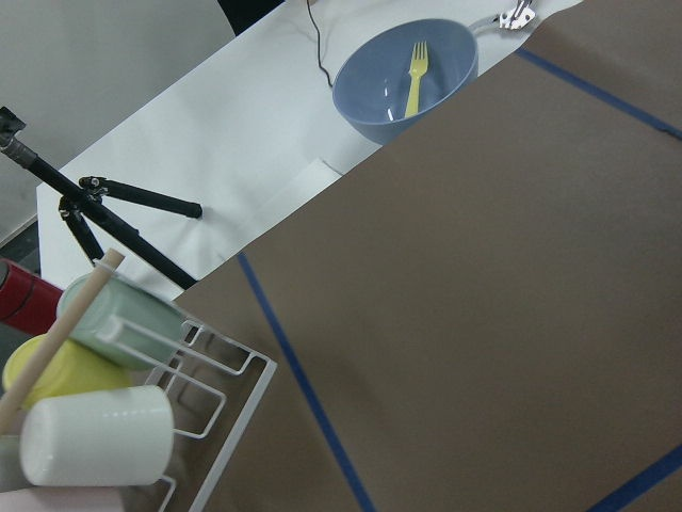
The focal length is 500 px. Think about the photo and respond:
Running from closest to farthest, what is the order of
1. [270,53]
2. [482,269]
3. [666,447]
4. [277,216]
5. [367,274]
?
[666,447] < [482,269] < [367,274] < [277,216] < [270,53]

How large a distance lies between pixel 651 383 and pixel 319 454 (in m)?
0.256

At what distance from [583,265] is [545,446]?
5.85 inches

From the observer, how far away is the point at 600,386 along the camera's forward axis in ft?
1.162

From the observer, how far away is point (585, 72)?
0.503 m

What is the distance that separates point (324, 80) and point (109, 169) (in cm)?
47.8

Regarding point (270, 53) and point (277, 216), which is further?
point (270, 53)

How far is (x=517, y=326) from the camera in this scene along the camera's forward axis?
0.401 metres

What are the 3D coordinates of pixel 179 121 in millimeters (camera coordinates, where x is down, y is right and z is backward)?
(-273, -321, -982)

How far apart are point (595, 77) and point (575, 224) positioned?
176 mm

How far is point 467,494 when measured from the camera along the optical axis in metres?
0.354

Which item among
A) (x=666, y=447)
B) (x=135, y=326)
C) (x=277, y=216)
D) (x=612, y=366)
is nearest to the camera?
(x=666, y=447)

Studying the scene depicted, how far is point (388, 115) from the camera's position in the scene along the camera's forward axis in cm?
69.5

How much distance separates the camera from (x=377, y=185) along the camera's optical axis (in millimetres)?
541

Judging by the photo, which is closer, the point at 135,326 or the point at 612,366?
the point at 612,366

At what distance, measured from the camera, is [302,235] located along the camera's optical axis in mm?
548

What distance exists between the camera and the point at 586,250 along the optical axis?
410 mm

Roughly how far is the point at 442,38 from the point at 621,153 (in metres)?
0.325

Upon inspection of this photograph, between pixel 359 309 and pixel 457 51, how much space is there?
0.393m

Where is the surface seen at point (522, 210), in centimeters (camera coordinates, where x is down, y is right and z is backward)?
(-4.4, 16.5, -45.2)

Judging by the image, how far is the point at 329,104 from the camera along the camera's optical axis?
816 millimetres

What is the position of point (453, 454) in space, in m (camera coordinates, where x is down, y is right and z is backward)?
(0.147, 0.084, -0.371)

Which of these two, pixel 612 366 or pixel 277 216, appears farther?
pixel 277 216
